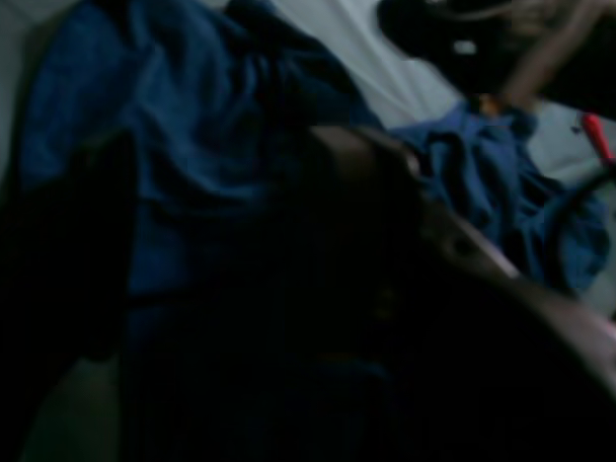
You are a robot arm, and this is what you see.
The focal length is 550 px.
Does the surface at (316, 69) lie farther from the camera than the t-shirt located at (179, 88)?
Yep.
